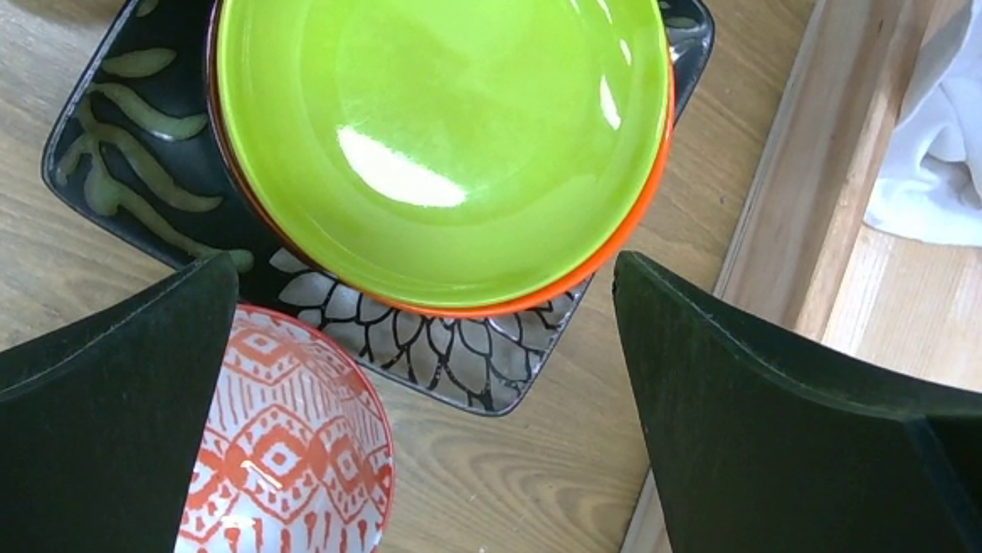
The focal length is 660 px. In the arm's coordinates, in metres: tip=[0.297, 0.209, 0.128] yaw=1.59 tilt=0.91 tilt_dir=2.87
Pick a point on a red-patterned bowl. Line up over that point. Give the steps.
Red-patterned bowl: at (293, 488)
Spot straight below the gripper: (366, 244)
Error right in the image ≈ -0.020 m
Error up in the image ≈ -0.092 m
Image right, in the arm's axes = (cos(yaw), sin(yaw)) = (cos(1.59), sin(1.59)) = (-0.019, 1.000)
Image up, in the arm's axes = (-sin(yaw), cos(yaw)) = (-1.000, -0.019)
Move = error right * image right + error up * image up = -0.020 * (-0.019, 1.000) + (-0.092) * (-1.000, -0.019) = (0.092, -0.018) m
New position = tip + move = (0.297, 0.209) + (0.092, -0.018) = (0.389, 0.191) m
Length of the move = sqrt(0.092^2 + (-0.018)^2) = 0.094 m
Lined up before moving (within 0.02 m)? 0.094 >= 0.02, so no
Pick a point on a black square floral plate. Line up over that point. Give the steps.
Black square floral plate: at (131, 153)
Spot straight below the gripper: (366, 244)
Error right in the image ≈ -0.069 m
Error up in the image ≈ 0.029 m
Image right, in the arm's axes = (cos(yaw), sin(yaw)) = (cos(1.59), sin(1.59)) = (-0.019, 1.000)
Image up, in the arm's axes = (-sin(yaw), cos(yaw)) = (-1.000, -0.019)
Move = error right * image right + error up * image up = -0.069 * (-0.019, 1.000) + 0.029 * (-1.000, -0.019) = (-0.028, -0.070) m
New position = tip + move = (0.297, 0.209) + (-0.028, -0.070) = (0.269, 0.139) m
Length of the move = sqrt((-0.028)^2 + (-0.070)^2) = 0.075 m
Lined up before moving (within 0.02 m)? 0.075 >= 0.02, so no
